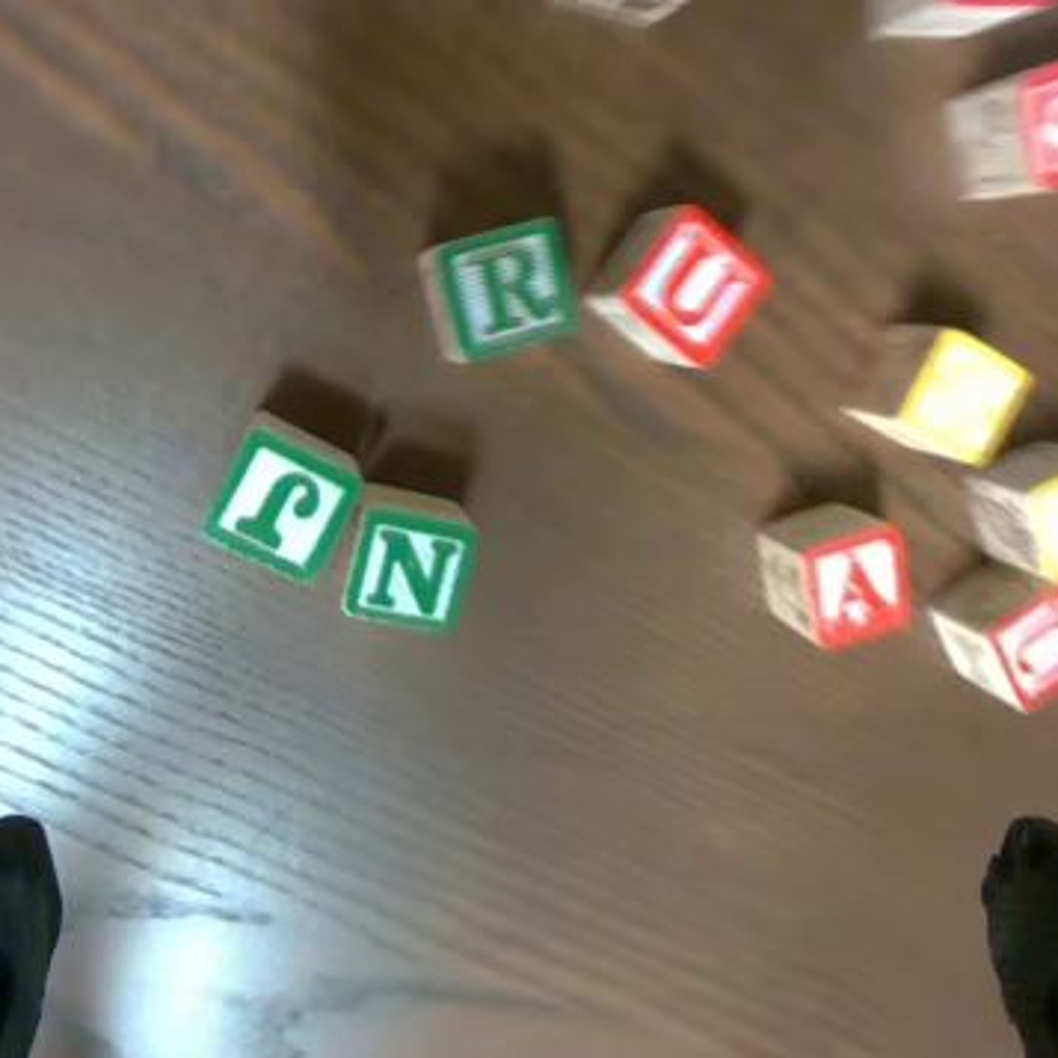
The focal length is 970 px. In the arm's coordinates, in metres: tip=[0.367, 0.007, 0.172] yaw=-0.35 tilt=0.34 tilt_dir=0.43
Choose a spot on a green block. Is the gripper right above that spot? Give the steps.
Green block: pixel (291, 490)
Spot straight below the gripper: (361, 539)
Error right in the picture ≈ -0.017 m
Error up in the picture ≈ 0.013 m
Picture right, in the arm's axes = (cos(yaw), sin(yaw)) = (cos(-0.35), sin(-0.35)) = (0.939, -0.343)
Picture up, in the arm's axes = (-sin(yaw), cos(yaw)) = (0.343, 0.939)
Move = error right × picture right + error up × picture up = -0.017 × (0.939, -0.343) + 0.013 × (0.343, 0.939) = (-0.012, 0.018) m
Goal = tip + move = (0.367, 0.007) + (-0.012, 0.018) = (0.355, 0.025) m
Distance to move = √((-0.012)² + 0.018²) = 0.022 m
Lined up (within 0.02 m)? 0.022 ≥ 0.02, so no
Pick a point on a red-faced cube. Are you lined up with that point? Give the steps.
Red-faced cube: pixel (834, 552)
Spot straight below the gripper: (361, 539)
Error right in the picture ≈ 0.131 m
Error up in the picture ≈ -0.009 m
Picture right, in the arm's axes = (cos(yaw), sin(yaw)) = (cos(-0.35), sin(-0.35)) = (0.939, -0.343)
Picture up, in the arm's axes = (-sin(yaw), cos(yaw)) = (0.343, 0.939)
Move = error right × picture right + error up × picture up = 0.131 × (0.939, -0.343) + (-0.009) × (0.343, 0.939) = (0.120, -0.053) m
Goal = tip + move = (0.367, 0.007) + (0.120, -0.053) = (0.487, -0.046) m
Distance to move = √(0.120² + (-0.053)²) = 0.131 m
Lined up (within 0.02 m)? 0.131 ≥ 0.02, so no
